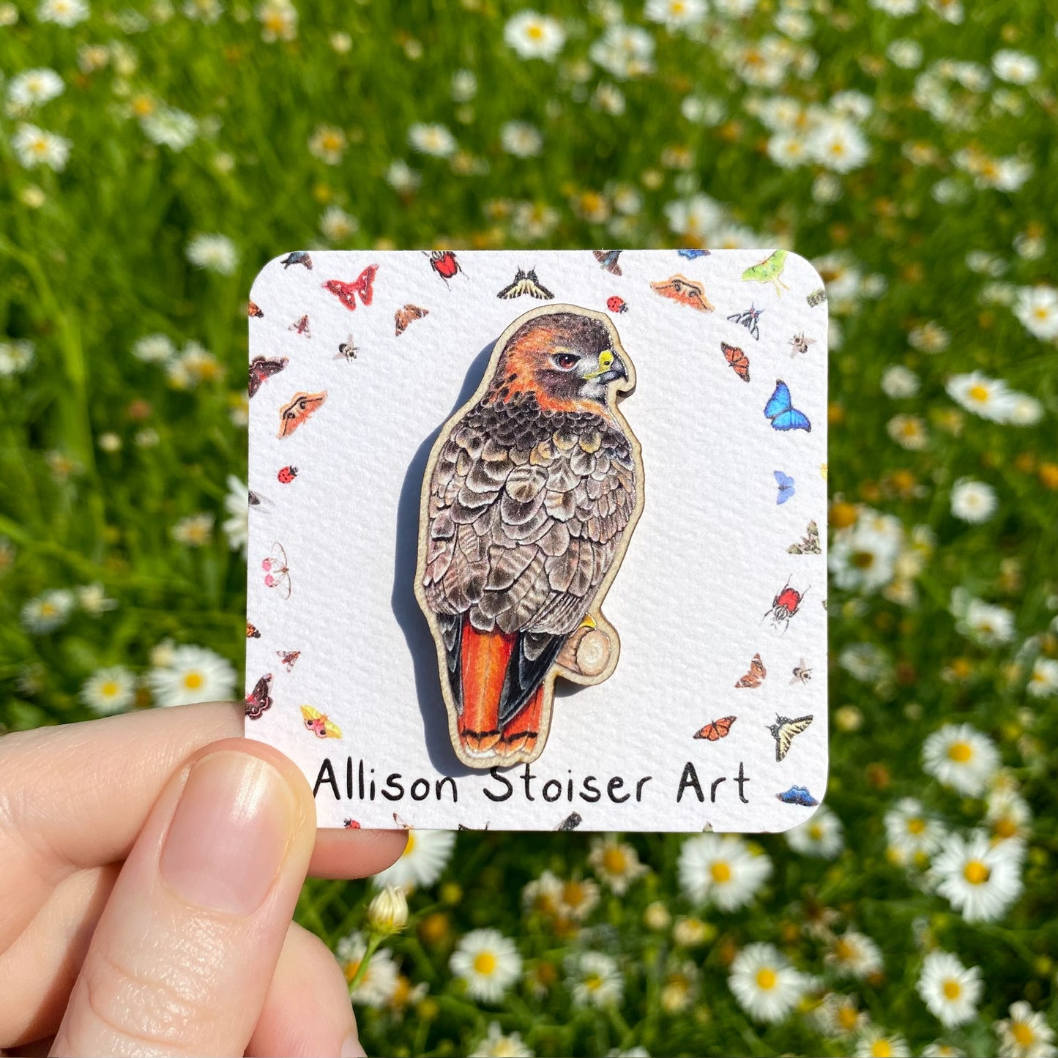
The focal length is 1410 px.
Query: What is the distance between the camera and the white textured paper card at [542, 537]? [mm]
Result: Close to 149mm.
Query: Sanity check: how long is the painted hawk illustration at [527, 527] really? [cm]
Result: Looks like 5.0cm.
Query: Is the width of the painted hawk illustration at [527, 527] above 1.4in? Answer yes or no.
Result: No.
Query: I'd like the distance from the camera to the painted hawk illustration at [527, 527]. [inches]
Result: Close to 5.9in.
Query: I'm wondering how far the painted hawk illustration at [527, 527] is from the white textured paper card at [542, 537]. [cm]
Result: 0.2cm
